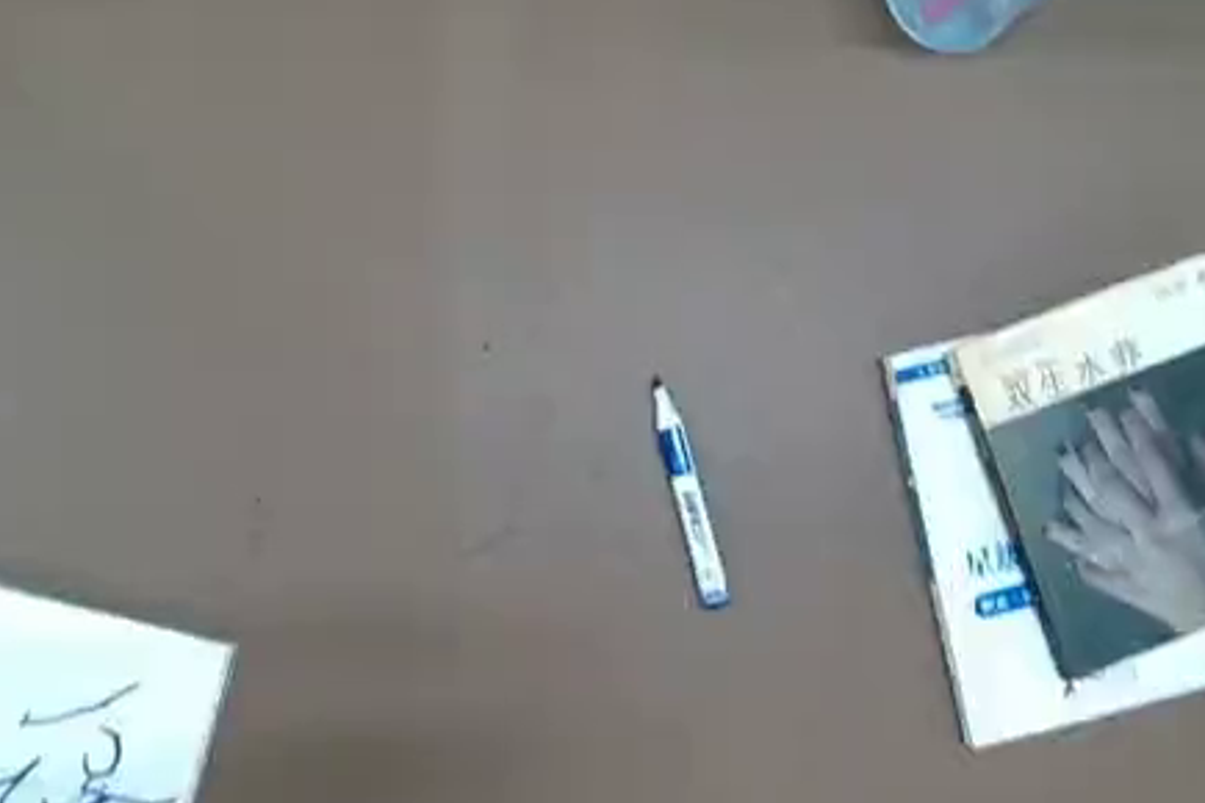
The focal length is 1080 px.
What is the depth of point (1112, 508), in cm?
62.3
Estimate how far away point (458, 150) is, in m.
0.607
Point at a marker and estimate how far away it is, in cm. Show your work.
Position in the image: (671, 433)
Edges: (657, 377), (717, 607)
Size in pixels = √((717 − 657)² + (607 − 377)²) = 238 px
Actual size ≈ 13.8 cm
Distance from the camera = focal length × actual size ÷ size in pixels = 1080 × 13.8 ÷ 238 = 62.6 cm
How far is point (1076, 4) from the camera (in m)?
0.638
